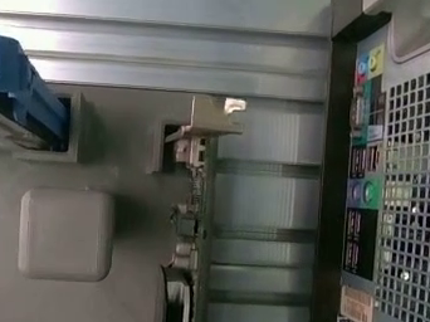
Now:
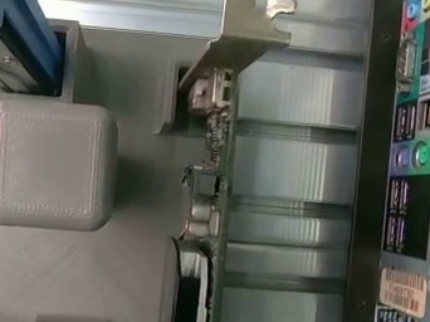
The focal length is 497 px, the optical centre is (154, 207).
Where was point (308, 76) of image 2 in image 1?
[278, 120]
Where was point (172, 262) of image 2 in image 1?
[162, 288]
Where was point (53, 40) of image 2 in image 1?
[60, 107]
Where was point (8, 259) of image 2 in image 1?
[24, 283]
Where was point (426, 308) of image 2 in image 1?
[372, 321]
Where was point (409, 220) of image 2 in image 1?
[361, 247]
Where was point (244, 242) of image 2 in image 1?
[225, 263]
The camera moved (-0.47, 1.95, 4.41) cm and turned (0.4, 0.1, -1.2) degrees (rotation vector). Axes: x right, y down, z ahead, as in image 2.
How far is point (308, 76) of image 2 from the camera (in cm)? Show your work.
In image 1: (278, 120)
Lens distortion: small
With the camera's turn undone = (278, 120) rotated by (-0.4, -0.1, 1.2) degrees = (279, 126)
Parallax in y = 126 − 76 = 50 px
Pixels from centre = 126 − 207 = -81 px
Depth = (focal length × move down − pixels from centre × move ahead) / parallax = (497 × 1.95 − (-81) × 4.41) / 50 = (969.15 − (-357.21)) / 50 = 1326.36 / 50 = 26.5 cm
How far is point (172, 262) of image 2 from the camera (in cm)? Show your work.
In image 1: (162, 288)
Lens distortion: small
With the camera's turn undone = (162, 288) rotated by (-0.4, -0.1, 1.2) degrees = (159, 292)
Parallax in y = 292 − 262 = 30 px
Pixels from centre = 292 − 207 = 85 px
Depth = (focal length × move down − pixels from centre × move ahead) / parallax = (497 × 1.95 − 85 × 4.41) / 30 = (969.15 − 374.85) / 30 = 594.3 / 30 = 19.8 cm
